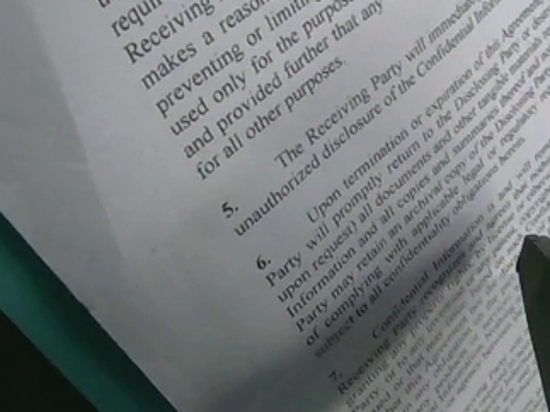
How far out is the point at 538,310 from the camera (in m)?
0.131

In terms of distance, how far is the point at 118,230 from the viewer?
0.367 ft

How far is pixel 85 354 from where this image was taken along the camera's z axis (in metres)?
0.118

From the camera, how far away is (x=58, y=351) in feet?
0.358

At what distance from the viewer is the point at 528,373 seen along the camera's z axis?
0.194 m

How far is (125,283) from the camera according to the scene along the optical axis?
0.115 meters
